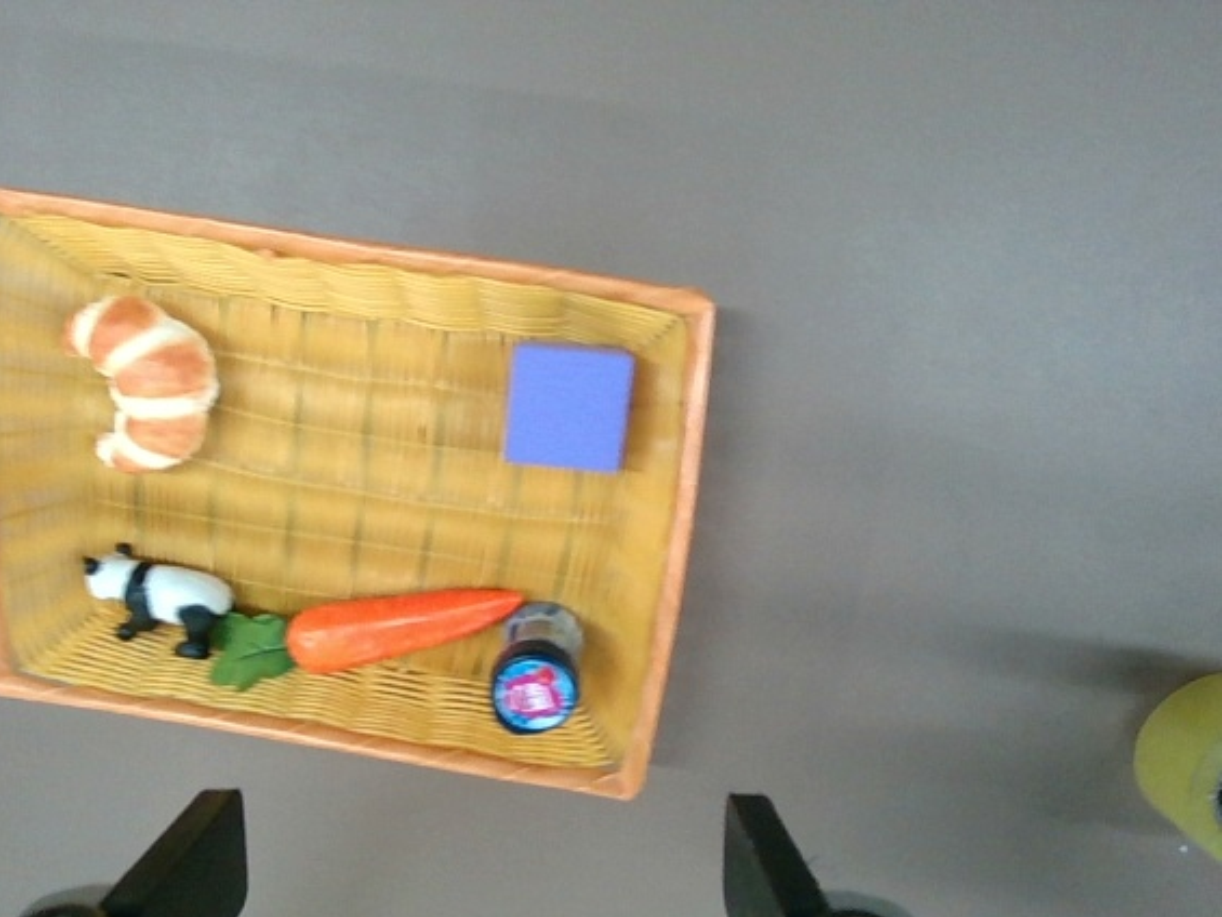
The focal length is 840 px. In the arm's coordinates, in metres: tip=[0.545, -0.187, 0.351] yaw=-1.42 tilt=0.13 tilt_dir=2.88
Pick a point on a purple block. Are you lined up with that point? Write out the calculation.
Purple block: at (569, 390)
Where the gripper would land: (549, 512)
Error right in the image ≈ 0.015 m
Error up in the image ≈ 0.076 m
Image right, in the arm's axes = (cos(yaw), sin(yaw)) = (cos(-1.42), sin(-1.42)) = (0.150, -0.989)
Image up, in the arm's axes = (-sin(yaw), cos(yaw)) = (0.989, 0.150)
Move = error right × image right + error up × image up = 0.015 × (0.150, -0.989) + 0.076 × (0.989, 0.150) = (0.077, -0.003) m
Goal = tip + move = (0.545, -0.187) + (0.077, -0.003) = (0.622, -0.190) m
Distance to move = √(0.077² + (-0.003)²) = 0.077 m
Lined up (within 0.02 m)? 0.077 ≥ 0.02, so no
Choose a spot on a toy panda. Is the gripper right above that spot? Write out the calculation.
Toy panda: at (156, 593)
Where the gripper would land: (549, 512)
Error right in the image ≈ -0.236 m
Error up in the image ≈ -0.041 m
Image right, in the arm's axes = (cos(yaw), sin(yaw)) = (cos(-1.42), sin(-1.42)) = (0.150, -0.989)
Image up, in the arm's axes = (-sin(yaw), cos(yaw)) = (0.989, 0.150)
Move = error right × image right + error up × image up = -0.236 × (0.150, -0.989) + (-0.041) × (0.989, 0.150) = (-0.076, 0.227) m
Goal = tip + move = (0.545, -0.187) + (-0.076, 0.227) = (0.469, 0.040) m
Distance to move = √((-0.076)² + 0.227²) = 0.239 m
Lined up (within 0.02 m)? 0.239 ≥ 0.02, so no
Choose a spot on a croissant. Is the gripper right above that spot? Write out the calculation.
Croissant: at (156, 366)
Where the gripper would land: (549, 512)
Error right in the image ≈ -0.209 m
Error up in the image ≈ 0.093 m
Image right, in the arm's axes = (cos(yaw), sin(yaw)) = (cos(-1.42), sin(-1.42)) = (0.150, -0.989)
Image up, in the arm's axes = (-sin(yaw), cos(yaw)) = (0.989, 0.150)
Move = error right × image right + error up × image up = -0.209 × (0.150, -0.989) + 0.093 × (0.989, 0.150) = (0.061, 0.221) m
Goal = tip + move = (0.545, -0.187) + (0.061, 0.221) = (0.606, 0.034) m
Distance to move = √(0.061² + 0.221²) = 0.229 m
Lined up (within 0.02 m)? 0.229 ≥ 0.02, so no
